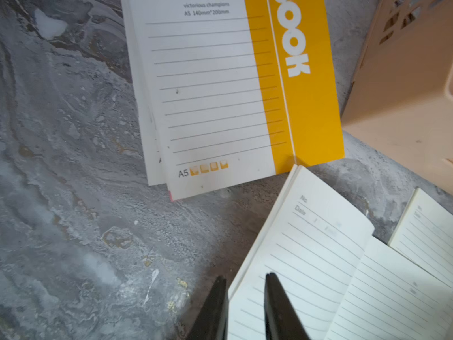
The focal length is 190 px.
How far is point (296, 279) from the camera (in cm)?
16.2
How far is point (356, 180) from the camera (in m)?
0.204
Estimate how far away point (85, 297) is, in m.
0.146
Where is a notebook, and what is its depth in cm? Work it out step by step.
Location: (231, 63)
Edge pixels: (137, 101), (333, 74)
Size in the image = sqrt((333 - 137)^2 + (101 - 74)^2) = 198 px
Physical size: about 17.8 cm
Depth = focal length * physical size / size in the image = 190 * 17.8 / 198 = 17.1 cm
